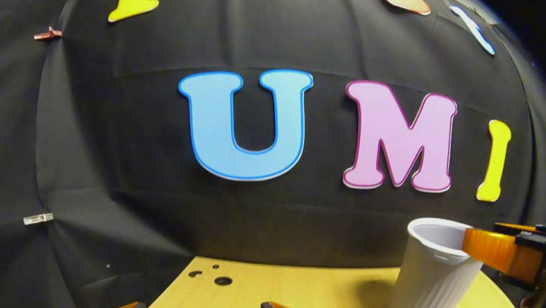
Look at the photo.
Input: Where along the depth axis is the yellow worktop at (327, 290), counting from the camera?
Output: 55.7 cm
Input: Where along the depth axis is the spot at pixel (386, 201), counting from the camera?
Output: 61.9 cm
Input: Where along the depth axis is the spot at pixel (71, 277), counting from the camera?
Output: 42.6 cm
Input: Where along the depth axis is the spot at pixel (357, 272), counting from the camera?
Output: 66.1 cm
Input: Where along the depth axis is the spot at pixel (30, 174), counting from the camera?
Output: 40.1 cm
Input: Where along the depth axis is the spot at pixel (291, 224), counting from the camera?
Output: 65.2 cm
